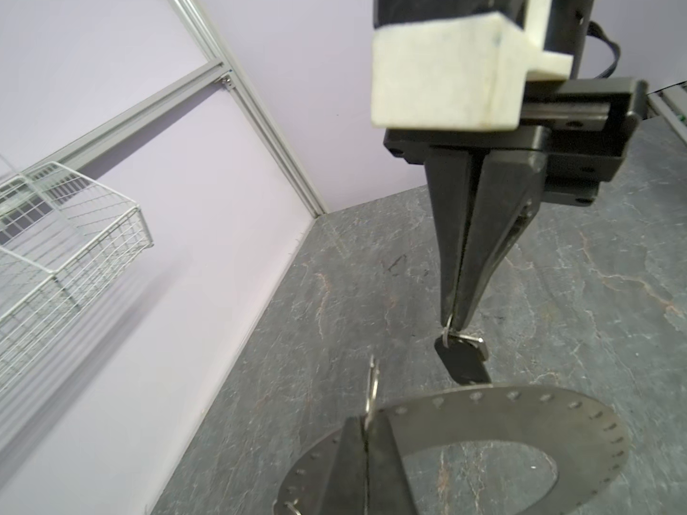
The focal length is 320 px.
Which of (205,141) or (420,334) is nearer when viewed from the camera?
(420,334)

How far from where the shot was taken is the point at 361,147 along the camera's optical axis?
0.752 metres

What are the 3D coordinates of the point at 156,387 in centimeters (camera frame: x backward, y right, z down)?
(-53.4, -29.8, 19.5)

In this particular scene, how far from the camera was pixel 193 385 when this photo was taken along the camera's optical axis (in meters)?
0.579

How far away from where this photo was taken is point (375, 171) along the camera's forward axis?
78.0 cm

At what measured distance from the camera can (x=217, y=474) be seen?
17.74 inches

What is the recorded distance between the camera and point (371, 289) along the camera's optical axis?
549mm

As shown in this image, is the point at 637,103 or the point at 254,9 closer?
the point at 637,103

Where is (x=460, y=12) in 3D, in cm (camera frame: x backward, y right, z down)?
(-6.2, 2.3, -4.6)

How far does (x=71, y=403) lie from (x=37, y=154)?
312 mm

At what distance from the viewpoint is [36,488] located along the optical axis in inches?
16.23

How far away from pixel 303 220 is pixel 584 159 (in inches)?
31.09

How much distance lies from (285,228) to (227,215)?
0.165 metres

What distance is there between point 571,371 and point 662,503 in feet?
0.346

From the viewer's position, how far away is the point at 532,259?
419 mm

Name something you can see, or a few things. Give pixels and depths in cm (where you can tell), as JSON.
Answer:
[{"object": "small wire ring", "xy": [447, 330]}, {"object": "black-headed key", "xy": [460, 364], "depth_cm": 15.6}]

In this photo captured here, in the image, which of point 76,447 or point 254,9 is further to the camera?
point 254,9

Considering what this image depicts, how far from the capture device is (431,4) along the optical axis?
64 millimetres
